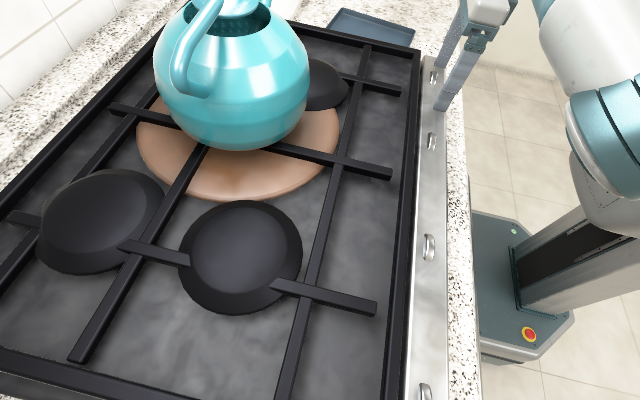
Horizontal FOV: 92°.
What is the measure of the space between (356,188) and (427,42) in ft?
1.753

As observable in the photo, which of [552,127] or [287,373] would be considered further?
[552,127]

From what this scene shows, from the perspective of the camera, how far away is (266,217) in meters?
0.386

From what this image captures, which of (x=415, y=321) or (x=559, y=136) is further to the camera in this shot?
(x=559, y=136)

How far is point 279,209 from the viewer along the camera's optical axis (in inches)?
16.88

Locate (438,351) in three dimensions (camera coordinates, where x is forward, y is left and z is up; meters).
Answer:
(0.341, -0.131, -0.168)

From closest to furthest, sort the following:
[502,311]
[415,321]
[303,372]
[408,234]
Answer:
[303,372]
[415,321]
[408,234]
[502,311]

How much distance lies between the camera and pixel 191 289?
1.119ft

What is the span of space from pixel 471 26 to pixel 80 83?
65.7 cm

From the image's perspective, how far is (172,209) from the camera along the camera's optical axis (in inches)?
15.40

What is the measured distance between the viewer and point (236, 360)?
0.325 metres

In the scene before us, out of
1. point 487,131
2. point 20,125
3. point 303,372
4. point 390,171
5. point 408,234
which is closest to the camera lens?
point 303,372

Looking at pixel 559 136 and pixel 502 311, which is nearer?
pixel 502 311

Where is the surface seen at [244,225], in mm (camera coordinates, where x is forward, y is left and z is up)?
(375, 92, -31)

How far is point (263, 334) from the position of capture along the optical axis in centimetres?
34.1

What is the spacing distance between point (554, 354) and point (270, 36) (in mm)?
1604

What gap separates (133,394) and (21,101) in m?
0.528

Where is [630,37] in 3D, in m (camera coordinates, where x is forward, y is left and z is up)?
(0.221, -0.223, 0.117)

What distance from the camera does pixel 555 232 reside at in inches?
39.62

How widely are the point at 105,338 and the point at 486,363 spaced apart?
136.4cm

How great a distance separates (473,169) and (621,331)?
972 mm

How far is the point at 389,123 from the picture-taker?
1.791 feet

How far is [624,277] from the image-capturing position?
78.7cm
